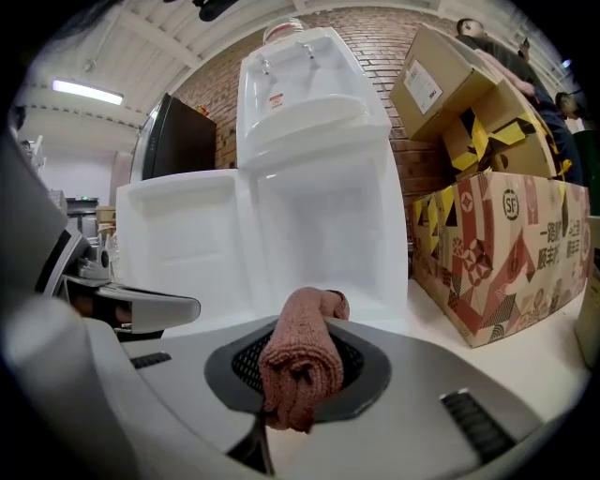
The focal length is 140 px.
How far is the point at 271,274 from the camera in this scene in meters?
0.30

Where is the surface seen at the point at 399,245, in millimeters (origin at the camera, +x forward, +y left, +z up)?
(217, -172, -10)

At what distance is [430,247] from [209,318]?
0.63 meters

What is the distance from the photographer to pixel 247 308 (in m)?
0.29

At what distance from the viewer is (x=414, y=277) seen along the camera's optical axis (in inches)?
18.44

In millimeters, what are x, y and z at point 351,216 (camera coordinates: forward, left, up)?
(394, -145, 67)

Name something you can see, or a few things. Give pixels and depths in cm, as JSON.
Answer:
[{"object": "folded reddish-brown cloth", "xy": [302, 356], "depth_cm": 5.6}]

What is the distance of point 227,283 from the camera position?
0.29m

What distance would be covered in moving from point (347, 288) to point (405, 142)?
0.65 m

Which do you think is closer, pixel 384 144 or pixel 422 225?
pixel 384 144

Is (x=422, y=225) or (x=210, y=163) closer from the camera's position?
(x=422, y=225)

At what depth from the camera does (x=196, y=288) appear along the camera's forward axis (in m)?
0.27

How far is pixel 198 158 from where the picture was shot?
0.62 meters

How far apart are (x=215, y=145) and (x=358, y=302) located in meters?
1.07

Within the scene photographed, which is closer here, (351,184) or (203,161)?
(351,184)

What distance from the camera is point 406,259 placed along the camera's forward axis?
215mm

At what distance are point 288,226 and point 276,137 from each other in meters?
0.22

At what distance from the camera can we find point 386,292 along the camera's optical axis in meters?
0.23
